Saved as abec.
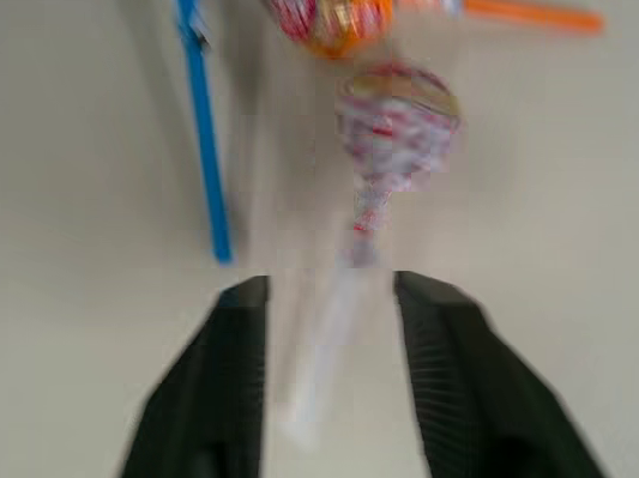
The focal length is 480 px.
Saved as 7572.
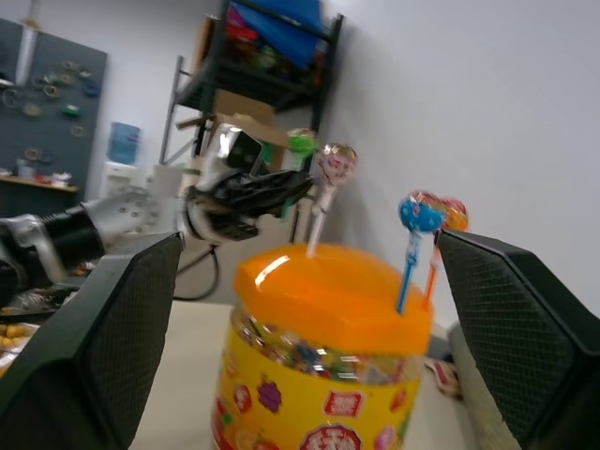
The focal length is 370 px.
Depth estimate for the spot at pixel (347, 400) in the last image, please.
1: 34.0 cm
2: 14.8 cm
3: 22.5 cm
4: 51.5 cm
3: 22.5 cm
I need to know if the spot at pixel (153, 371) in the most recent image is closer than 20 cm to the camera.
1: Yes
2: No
1: Yes
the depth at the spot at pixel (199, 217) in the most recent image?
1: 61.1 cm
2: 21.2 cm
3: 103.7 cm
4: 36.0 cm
4: 36.0 cm
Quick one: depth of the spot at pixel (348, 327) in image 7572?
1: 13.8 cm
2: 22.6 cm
2: 22.6 cm
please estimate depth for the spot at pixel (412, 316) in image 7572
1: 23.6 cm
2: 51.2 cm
1: 23.6 cm
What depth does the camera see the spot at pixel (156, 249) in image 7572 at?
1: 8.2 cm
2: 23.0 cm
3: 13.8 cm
1: 8.2 cm
